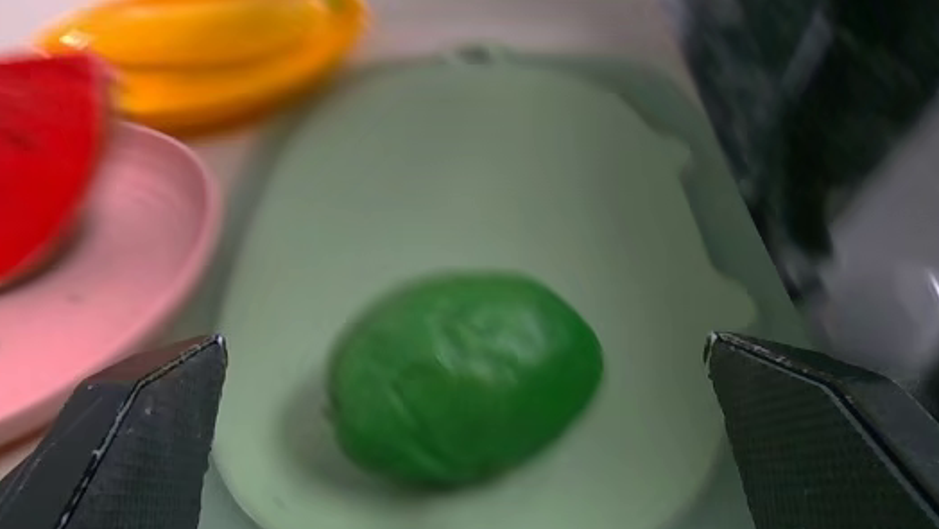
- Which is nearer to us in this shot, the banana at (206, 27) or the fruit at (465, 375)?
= fruit
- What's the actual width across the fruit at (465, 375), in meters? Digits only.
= 0.067
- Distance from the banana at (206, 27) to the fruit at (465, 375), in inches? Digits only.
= 13.3
